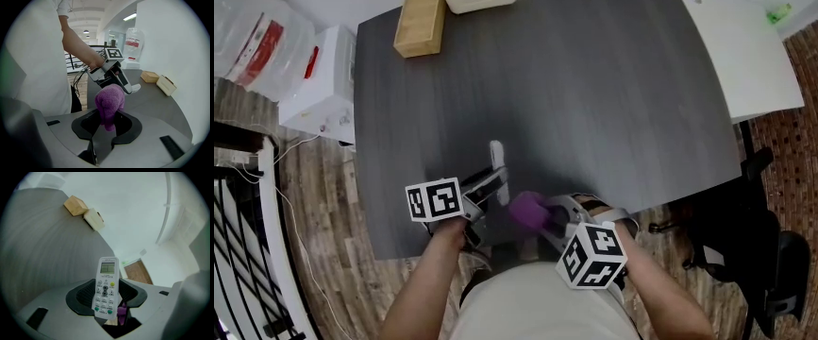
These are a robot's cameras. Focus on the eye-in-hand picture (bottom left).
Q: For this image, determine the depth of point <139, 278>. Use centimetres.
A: 130 centimetres
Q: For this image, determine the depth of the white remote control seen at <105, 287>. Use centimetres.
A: 9 centimetres
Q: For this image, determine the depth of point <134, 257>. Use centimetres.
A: 155 centimetres
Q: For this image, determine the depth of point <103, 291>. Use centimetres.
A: 8 centimetres
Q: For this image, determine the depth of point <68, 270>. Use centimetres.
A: 12 centimetres
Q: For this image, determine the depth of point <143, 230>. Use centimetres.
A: 73 centimetres
